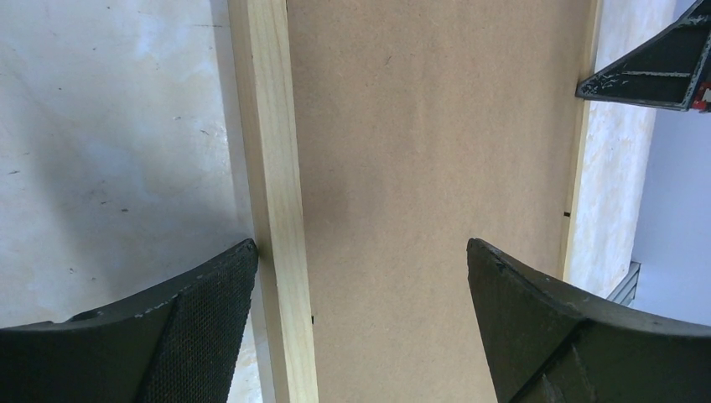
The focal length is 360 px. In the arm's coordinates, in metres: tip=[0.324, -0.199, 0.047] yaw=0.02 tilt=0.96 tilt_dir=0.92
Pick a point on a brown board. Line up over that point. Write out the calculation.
Brown board: at (435, 104)
Going straight down, the gripper lands at: (322, 235)
Offset right in the image ≈ 0.075 m
Offset up in the image ≈ 0.065 m
Image right, in the arm's axes = (cos(yaw), sin(yaw)) = (cos(0.02), sin(0.02)) = (1.000, 0.020)
Image up, in the arm's axes = (-sin(yaw), cos(yaw)) = (-0.020, 1.000)
Move = offset right * image right + offset up * image up = 0.075 * (1.000, 0.020) + 0.065 * (-0.020, 1.000) = (0.074, 0.067) m
Goal = tip + move = (0.324, -0.199) + (0.074, 0.067) = (0.398, -0.132) m
Length of the move = sqrt(0.074^2 + 0.067^2) = 0.100 m
Lined up already (within 0.02 m)? 0.100 >= 0.02, so no
